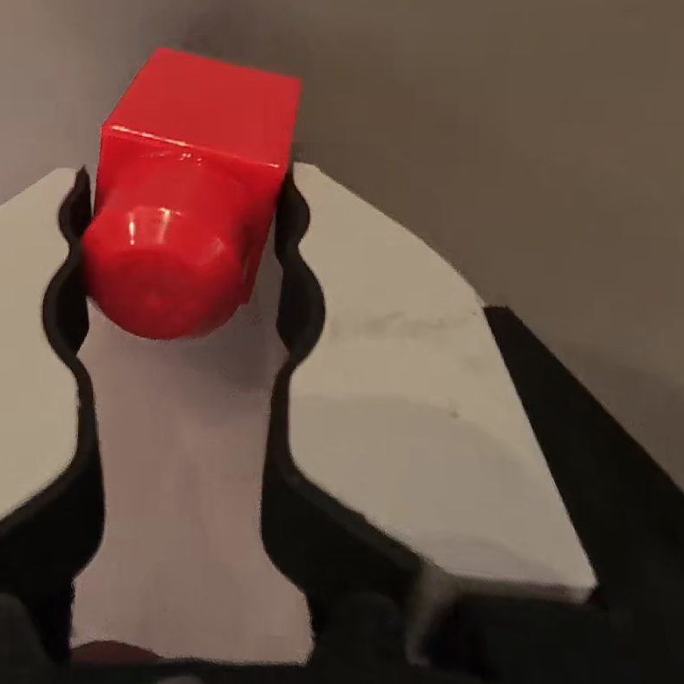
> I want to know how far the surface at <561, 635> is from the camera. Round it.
7cm
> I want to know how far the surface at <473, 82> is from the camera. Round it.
17cm
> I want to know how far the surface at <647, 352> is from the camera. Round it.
21cm
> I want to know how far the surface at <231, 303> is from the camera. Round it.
11cm
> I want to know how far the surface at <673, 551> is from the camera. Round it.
8cm
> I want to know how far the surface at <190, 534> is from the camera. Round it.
22cm
